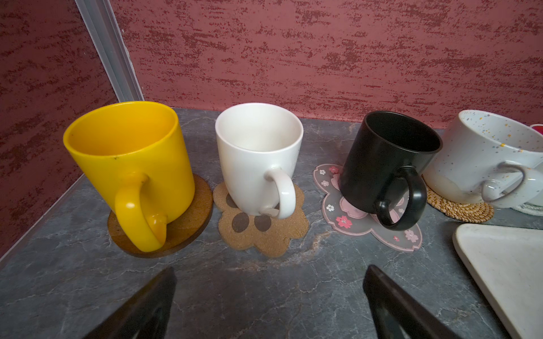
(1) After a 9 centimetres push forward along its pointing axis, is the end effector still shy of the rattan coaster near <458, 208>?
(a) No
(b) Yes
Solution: b
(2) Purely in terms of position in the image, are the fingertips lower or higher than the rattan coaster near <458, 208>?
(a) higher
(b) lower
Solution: b
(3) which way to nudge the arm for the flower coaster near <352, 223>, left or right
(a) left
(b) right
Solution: b
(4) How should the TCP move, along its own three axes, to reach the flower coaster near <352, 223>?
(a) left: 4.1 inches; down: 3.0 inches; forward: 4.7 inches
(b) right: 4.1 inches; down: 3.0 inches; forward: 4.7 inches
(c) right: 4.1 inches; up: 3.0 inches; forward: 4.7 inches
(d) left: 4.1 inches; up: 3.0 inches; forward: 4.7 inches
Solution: b
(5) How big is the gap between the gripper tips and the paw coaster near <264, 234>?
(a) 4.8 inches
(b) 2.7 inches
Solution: a
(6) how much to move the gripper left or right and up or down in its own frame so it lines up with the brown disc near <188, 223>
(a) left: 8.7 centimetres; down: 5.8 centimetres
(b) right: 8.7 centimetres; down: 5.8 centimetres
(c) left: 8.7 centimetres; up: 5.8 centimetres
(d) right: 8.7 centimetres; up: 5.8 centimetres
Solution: a
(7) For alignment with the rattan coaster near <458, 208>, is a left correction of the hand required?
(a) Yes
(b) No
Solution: b
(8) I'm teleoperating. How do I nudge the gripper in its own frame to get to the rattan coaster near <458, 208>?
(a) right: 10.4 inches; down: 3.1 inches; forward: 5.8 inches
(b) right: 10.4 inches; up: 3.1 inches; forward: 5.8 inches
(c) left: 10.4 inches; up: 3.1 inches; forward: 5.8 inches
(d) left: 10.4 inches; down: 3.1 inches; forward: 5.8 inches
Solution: a
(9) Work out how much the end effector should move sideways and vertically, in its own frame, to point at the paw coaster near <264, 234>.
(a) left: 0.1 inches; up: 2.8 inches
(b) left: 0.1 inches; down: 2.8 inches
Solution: b
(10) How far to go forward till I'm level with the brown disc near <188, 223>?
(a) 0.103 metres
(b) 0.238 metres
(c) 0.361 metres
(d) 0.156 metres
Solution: a
